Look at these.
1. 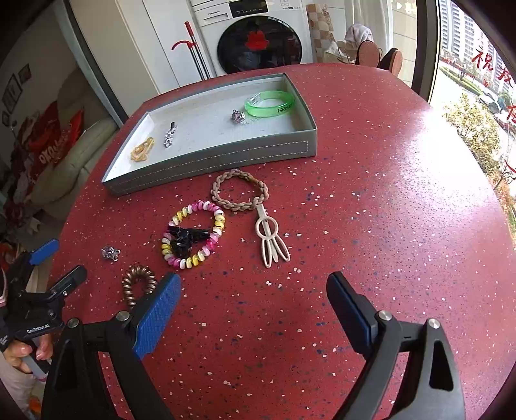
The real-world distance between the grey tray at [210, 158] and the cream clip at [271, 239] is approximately 11 cm.
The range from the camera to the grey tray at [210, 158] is 20 cm.
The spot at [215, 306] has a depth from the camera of 15 cm.
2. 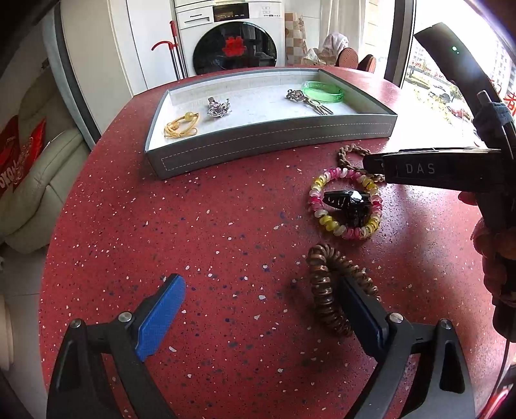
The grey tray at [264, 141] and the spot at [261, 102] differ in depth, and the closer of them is the grey tray at [264, 141].
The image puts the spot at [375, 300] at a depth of 8 cm.
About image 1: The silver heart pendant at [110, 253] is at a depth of 19 cm.
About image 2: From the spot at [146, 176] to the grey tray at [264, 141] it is 13 cm.
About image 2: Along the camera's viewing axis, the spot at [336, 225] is 13 cm out.
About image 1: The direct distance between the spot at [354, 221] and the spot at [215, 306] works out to 14 cm.
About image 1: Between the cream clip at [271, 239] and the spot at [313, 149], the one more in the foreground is the cream clip at [271, 239].
